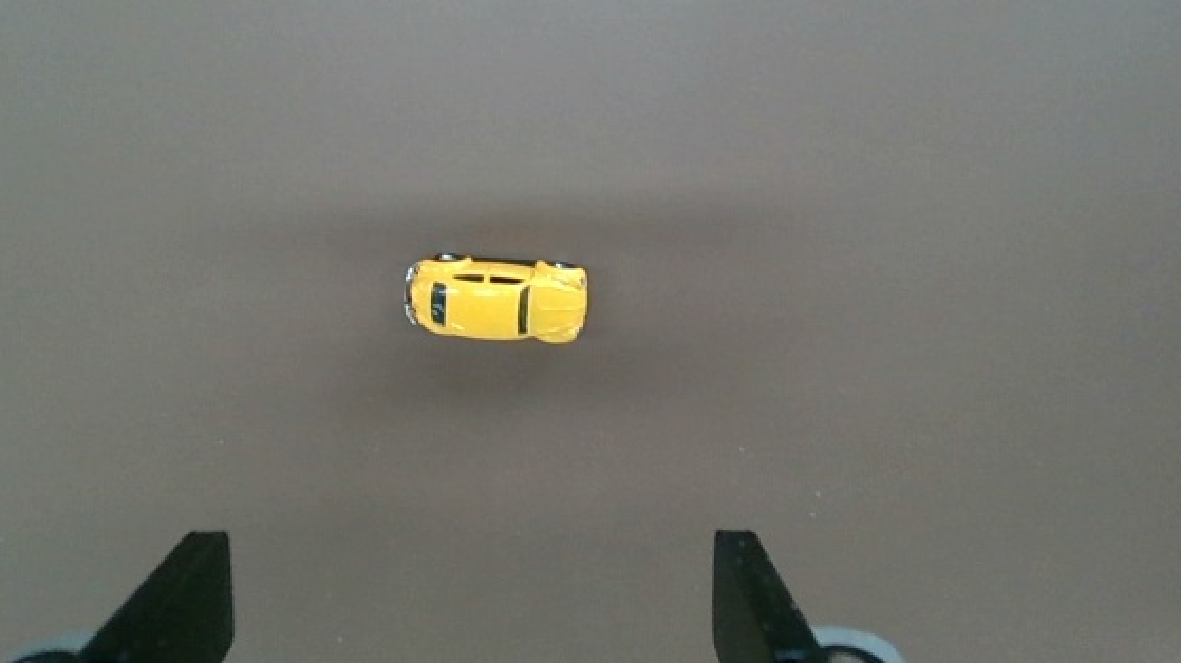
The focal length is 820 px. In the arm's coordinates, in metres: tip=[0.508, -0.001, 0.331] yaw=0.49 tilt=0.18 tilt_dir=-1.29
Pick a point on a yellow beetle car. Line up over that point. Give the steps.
Yellow beetle car: at (470, 298)
Spot straight below the gripper: (530, 188)
Gap right in the picture ≈ -0.034 m
Gap up in the picture ≈ -0.057 m
Picture right, in the arm's axes = (cos(yaw), sin(yaw)) = (cos(0.49), sin(0.49)) = (0.882, 0.471)
Picture up, in the arm's axes = (-sin(yaw), cos(yaw)) = (-0.471, 0.882)
Move = gap right × picture right + gap up × picture up = -0.034 × (0.882, 0.471) + (-0.057) × (-0.471, 0.882) = (-0.003, -0.066) m
New position = tip + move = (0.508, -0.001) + (-0.003, -0.066) = (0.505, -0.067) m
Length of the move = √((-0.003)² + (-0.066)²) = 0.066 m
Lined up before the move (within 0.02 m)? 0.066 ≥ 0.02, so no
